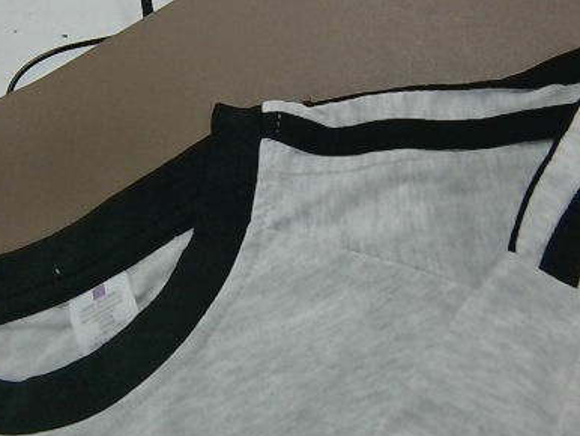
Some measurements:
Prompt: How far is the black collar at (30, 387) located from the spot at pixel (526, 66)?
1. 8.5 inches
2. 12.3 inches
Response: 1.

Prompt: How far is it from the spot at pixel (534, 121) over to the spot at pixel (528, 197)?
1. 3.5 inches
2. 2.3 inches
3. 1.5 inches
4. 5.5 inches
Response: 3.

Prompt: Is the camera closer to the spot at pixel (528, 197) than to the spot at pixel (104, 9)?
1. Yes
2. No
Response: 1.

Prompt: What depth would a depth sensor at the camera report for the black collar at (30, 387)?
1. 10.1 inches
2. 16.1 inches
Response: 1.

